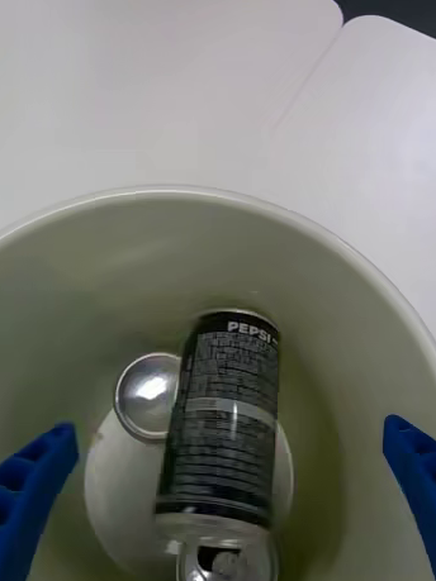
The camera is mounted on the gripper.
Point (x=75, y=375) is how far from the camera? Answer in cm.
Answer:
29.5 cm
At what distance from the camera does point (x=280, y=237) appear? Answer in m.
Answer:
0.201 m
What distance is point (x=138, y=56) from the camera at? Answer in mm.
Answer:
507 mm
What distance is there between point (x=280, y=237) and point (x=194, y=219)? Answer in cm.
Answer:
3.6 cm
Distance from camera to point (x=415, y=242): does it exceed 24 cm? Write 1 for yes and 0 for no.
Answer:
1
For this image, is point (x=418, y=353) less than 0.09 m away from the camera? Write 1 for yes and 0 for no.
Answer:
0
